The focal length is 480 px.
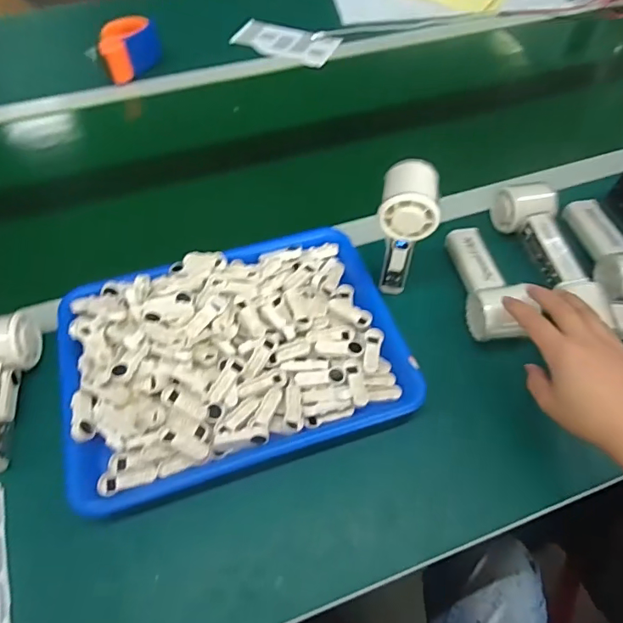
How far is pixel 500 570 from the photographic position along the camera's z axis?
594 millimetres

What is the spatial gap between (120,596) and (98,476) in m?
0.101

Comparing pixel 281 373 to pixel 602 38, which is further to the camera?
pixel 602 38

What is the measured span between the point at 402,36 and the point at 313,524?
875mm

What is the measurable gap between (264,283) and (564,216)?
1.294 ft

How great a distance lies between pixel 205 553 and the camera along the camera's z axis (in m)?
0.406

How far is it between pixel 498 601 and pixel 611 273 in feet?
1.307

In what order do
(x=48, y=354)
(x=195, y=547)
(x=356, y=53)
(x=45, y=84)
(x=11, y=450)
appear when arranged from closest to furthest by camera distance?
(x=195, y=547), (x=11, y=450), (x=48, y=354), (x=356, y=53), (x=45, y=84)

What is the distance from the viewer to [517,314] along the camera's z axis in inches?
17.47

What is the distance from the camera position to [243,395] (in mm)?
474

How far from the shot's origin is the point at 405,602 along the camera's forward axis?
92.5cm

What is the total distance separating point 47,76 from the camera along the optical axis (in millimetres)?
1080

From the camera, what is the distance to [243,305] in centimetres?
51.4

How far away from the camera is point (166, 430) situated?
44.7 centimetres

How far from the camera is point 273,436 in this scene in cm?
45.4

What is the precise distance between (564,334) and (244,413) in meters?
0.295

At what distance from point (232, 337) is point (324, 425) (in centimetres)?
13.3

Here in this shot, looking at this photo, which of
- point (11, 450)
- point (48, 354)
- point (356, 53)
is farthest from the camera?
point (356, 53)

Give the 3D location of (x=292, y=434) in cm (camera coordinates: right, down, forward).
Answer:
(-1.8, 11.6, 45.6)

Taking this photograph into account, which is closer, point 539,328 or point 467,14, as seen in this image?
point 539,328

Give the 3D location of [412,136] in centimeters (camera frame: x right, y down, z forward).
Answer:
(20.2, -35.3, 97.4)

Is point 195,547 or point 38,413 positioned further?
point 38,413

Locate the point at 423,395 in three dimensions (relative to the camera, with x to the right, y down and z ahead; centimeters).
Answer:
(10.8, 8.1, 46.5)
